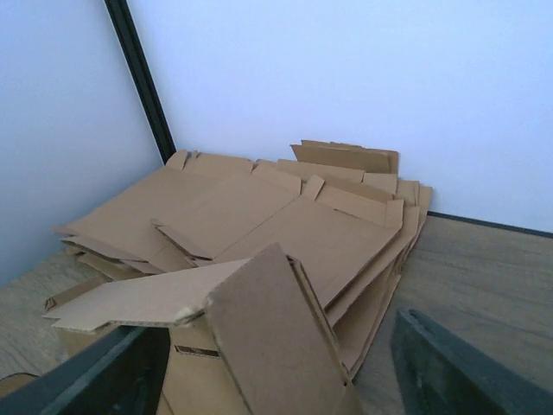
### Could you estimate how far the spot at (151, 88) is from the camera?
About 74.9 cm from the camera.

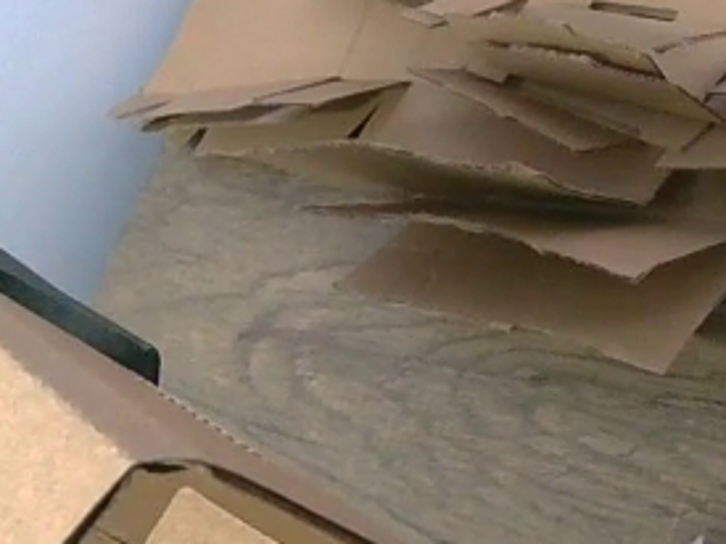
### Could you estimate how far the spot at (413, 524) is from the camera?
About 38.2 cm from the camera.

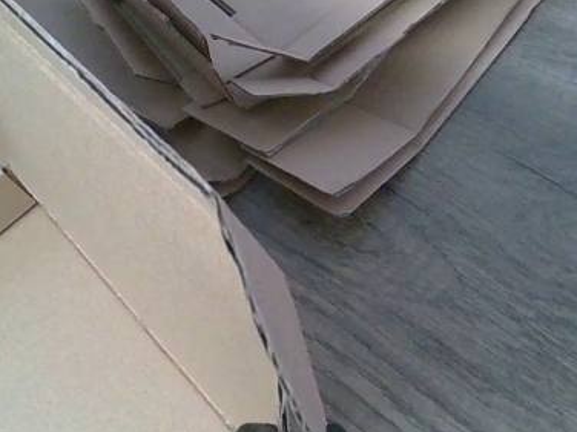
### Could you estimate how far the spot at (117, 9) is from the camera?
About 34.0 cm from the camera.

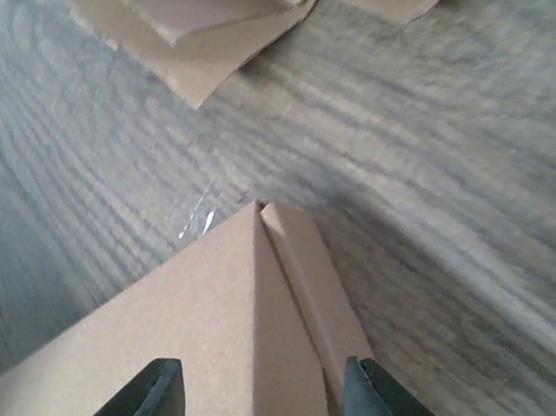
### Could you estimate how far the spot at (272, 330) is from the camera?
About 13.4 cm from the camera.

